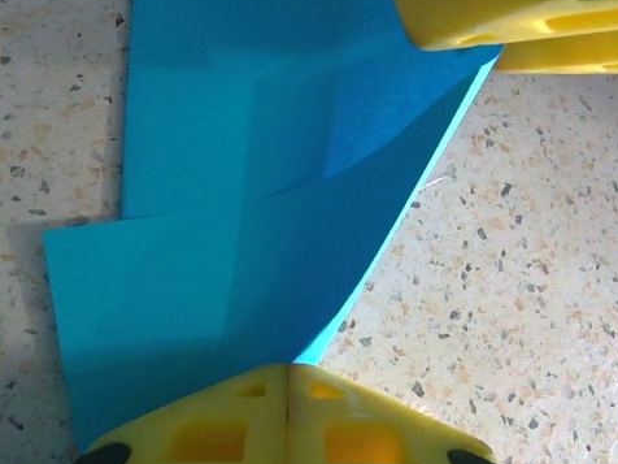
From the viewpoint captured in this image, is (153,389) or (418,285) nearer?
(153,389)

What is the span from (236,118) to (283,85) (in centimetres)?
1.5

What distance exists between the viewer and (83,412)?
0.297 feet

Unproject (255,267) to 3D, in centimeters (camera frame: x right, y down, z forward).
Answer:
(-1.1, 0.7, 10.6)

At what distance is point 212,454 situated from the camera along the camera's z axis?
74mm

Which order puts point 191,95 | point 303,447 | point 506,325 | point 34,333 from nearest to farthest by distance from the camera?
1. point 303,447
2. point 34,333
3. point 191,95
4. point 506,325

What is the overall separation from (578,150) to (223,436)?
0.487 feet

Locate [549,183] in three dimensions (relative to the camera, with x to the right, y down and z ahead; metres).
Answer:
(0.074, -0.015, 0.158)

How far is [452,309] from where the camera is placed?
0.432 feet

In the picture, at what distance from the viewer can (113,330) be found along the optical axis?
0.310 feet

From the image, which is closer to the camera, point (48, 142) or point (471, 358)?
point (48, 142)

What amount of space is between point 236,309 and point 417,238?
0.175 feet

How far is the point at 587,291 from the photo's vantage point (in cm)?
15.4

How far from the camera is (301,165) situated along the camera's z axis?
0.115 meters

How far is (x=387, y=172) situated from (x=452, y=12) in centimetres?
5.0

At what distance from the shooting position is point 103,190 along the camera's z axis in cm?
10.1

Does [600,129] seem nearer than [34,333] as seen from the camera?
No

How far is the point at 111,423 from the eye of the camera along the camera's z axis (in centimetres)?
9.2

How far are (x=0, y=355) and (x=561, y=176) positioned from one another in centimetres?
15.8

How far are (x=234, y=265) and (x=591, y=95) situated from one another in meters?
0.145

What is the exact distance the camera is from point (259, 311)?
0.340 ft

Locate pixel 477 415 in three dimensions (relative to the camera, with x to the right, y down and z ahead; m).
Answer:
(0.041, 0.045, 0.127)

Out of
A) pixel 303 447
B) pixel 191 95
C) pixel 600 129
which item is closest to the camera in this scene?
pixel 303 447
